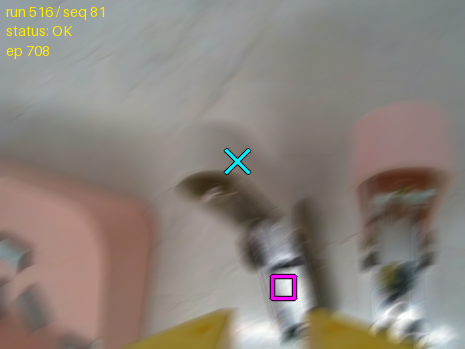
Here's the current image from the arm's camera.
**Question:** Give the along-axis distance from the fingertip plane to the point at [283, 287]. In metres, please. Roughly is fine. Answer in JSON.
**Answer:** {"value_m": 0.04}

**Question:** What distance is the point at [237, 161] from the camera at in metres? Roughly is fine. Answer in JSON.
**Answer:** {"value_m": 0.09}

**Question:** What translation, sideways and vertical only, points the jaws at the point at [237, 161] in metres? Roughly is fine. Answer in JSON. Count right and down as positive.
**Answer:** {"right_m": -0.01, "down_m": -0.04}

